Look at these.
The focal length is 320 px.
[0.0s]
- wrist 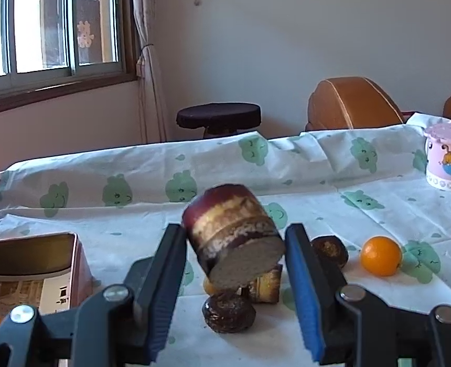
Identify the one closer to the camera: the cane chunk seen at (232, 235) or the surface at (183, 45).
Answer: cane chunk seen at (232, 235)
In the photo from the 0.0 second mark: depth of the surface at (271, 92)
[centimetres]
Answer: 249
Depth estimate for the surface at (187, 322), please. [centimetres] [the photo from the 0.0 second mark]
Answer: 23
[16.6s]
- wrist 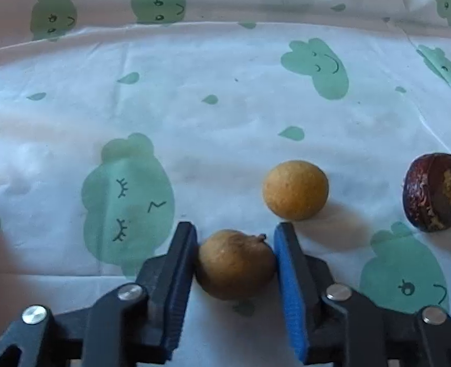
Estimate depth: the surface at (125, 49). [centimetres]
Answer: 20
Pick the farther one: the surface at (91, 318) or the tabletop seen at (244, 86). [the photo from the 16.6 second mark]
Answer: tabletop seen at (244, 86)
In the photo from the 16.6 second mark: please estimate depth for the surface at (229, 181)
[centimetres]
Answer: 15
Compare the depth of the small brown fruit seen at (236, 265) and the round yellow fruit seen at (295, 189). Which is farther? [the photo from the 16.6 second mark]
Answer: round yellow fruit
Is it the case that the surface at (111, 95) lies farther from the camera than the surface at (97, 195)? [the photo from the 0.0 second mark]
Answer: yes
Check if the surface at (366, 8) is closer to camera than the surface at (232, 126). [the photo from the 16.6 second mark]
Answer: no
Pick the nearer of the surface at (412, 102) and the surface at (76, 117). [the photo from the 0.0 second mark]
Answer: surface at (76, 117)
